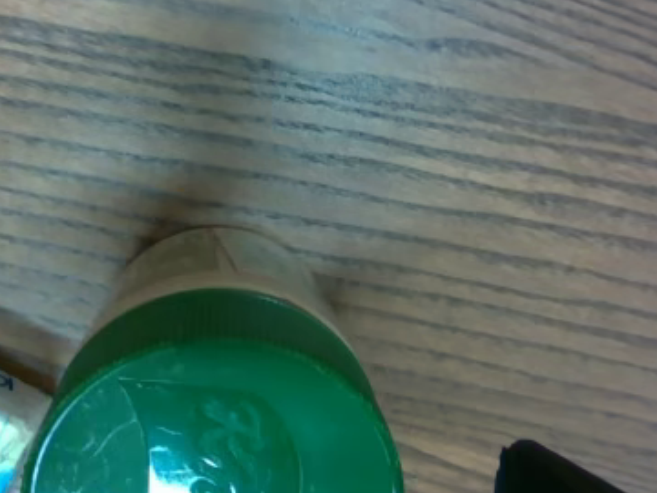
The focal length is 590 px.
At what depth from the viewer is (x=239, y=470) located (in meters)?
0.093

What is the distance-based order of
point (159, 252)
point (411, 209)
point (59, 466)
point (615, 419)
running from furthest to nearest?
point (615, 419) > point (411, 209) > point (159, 252) > point (59, 466)

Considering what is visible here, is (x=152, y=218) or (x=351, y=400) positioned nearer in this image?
(x=351, y=400)

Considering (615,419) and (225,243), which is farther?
(615,419)

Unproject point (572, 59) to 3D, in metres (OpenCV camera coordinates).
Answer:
(0.067, -0.052, 0.178)

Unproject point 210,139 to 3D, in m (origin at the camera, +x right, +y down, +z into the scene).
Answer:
(-0.033, -0.030, 0.164)

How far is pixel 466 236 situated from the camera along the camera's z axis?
0.604ft

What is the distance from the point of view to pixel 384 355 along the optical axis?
0.188 meters

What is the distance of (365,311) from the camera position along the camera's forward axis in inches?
7.23

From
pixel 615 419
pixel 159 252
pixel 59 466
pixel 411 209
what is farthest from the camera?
pixel 615 419

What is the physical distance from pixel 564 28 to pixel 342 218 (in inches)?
3.16

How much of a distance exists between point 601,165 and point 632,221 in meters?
0.021

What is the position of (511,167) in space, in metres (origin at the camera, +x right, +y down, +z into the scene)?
(0.052, -0.023, 0.182)

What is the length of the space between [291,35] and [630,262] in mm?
123

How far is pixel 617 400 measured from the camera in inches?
8.12

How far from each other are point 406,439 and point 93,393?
0.132 metres

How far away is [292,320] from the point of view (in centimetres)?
9.9

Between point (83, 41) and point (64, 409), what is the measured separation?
0.107 metres

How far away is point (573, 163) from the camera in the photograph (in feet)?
0.607

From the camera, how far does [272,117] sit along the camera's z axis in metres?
0.166

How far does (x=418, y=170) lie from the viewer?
0.580 feet

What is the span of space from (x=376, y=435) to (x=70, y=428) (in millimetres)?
48
